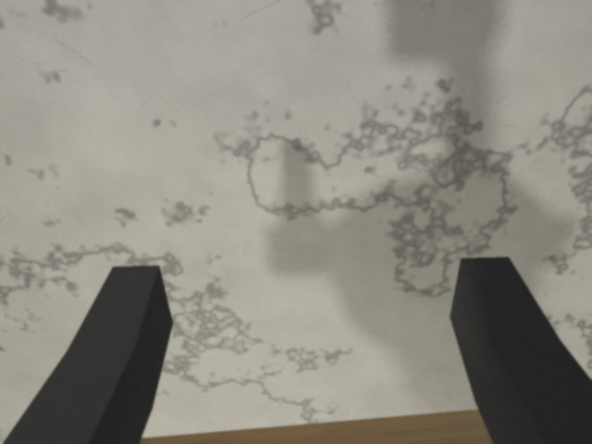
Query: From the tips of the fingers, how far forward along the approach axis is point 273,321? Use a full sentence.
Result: The along-axis distance from the fingertips to point 273,321 works out to 17.9 cm.
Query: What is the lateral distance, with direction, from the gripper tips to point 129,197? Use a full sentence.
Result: The sideways correction needed to align the end effector with point 129,197 is 9.6 cm to the left.
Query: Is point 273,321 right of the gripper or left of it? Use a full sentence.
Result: To line up with point 273,321, the gripper must shift left.
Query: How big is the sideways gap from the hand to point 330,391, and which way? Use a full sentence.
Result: The lateral move that lines the hand up with point 330,391 is 2.3 cm to the right.
